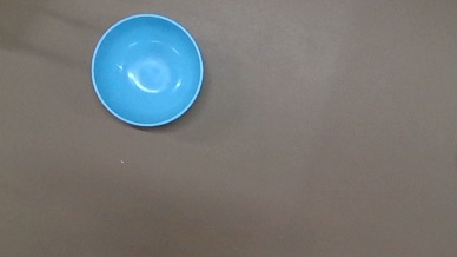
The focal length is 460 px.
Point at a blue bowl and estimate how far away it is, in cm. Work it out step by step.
Location: (147, 70)
Endpoints: (91, 71), (204, 71)
Apparent size = 204 - 91 = 113 px
Real size: about 13.7 cm
Depth = focal length * real size / apparent size = 460 * 13.7 / 113 = 55.8 cm
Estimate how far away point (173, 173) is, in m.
0.611
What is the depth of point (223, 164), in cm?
61.0
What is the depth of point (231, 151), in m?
0.608
